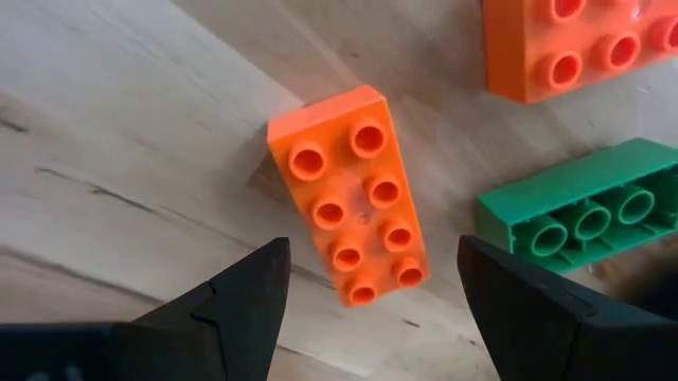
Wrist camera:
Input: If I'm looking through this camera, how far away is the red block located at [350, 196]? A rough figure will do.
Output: Approx. 0.09 m
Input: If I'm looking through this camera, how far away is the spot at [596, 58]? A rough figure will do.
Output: Approx. 0.09 m
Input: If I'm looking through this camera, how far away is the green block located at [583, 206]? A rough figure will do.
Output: Approx. 0.11 m
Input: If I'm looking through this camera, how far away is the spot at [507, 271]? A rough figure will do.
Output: Approx. 0.08 m
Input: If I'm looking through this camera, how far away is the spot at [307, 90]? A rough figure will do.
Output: Approx. 0.10 m
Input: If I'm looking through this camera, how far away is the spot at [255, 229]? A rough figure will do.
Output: Approx. 0.12 m
